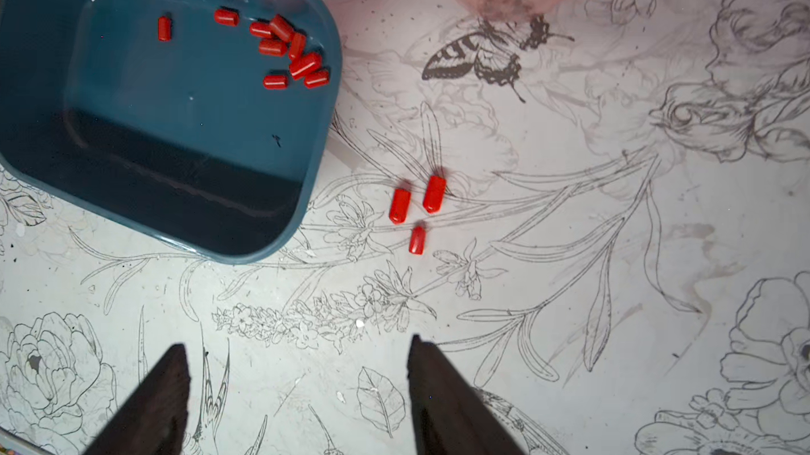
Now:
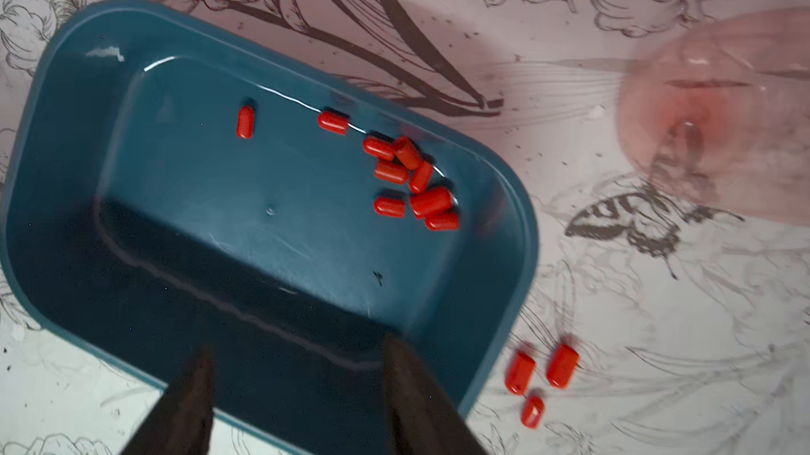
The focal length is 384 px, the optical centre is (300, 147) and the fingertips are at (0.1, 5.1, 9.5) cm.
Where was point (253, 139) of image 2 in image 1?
[171, 42]
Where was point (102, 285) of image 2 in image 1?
[81, 176]
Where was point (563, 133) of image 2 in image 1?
out of view
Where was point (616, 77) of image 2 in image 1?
out of view
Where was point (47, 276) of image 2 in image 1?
[35, 167]
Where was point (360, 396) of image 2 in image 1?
[261, 232]
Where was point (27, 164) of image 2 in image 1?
out of view
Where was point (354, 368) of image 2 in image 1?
[263, 218]
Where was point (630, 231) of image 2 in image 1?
[477, 66]
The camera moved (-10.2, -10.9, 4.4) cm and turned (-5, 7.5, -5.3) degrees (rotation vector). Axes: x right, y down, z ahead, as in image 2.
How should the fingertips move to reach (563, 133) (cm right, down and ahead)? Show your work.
Match in image 1: out of view, so can't triangulate
Estimated depth ~ 22.1 cm
Right of the camera = (x - centre x) * depth / focal length = (563 - 300) * 22.1 / 384 = 15.1 cm
Down from the camera = (y - centre y) * depth / focal length = (133 - 147) * 22.1 / 384 = -0.8 cm
From the fingertips = (right, down, depth) - fingertips = (15.1, -0.8, 22.1) - (0.1, 5.1, 9.5) = (15.0, -5.9, 12.6) cm
Is that point where the fingertips would close? no
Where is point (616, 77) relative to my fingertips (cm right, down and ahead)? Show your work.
Match in image 1: out of view, so can't triangulate
Estimated depth ~ 21.5 cm
Right of the camera ~ 17.7 cm
Down from the camera ~ -3.7 cm
From the fingertips = (right, down, depth) - fingertips = (17.7, -3.7, 21.5) - (0.1, 5.1, 9.5) = (17.6, -8.8, 12.0) cm
Is that point where the fingertips would close? no
